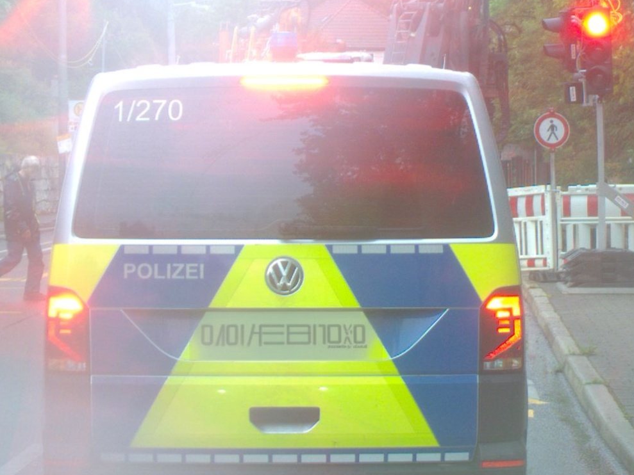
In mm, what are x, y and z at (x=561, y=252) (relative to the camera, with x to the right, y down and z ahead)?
(3060, 189, 27507)

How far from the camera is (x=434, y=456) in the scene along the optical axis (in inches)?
311

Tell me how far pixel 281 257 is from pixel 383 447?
771 mm

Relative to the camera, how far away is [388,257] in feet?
25.9

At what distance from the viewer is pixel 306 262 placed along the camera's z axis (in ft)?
25.9

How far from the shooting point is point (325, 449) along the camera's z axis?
789cm

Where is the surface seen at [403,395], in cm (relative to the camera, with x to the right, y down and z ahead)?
(31, 56, 791)

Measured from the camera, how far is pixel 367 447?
25.9 feet

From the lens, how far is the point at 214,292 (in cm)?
790

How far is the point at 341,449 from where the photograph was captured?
7.90 metres

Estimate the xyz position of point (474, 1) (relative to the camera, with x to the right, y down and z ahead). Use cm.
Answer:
(414, -615, 5764)

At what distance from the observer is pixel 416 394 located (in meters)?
7.91

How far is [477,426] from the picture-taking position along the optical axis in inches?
311
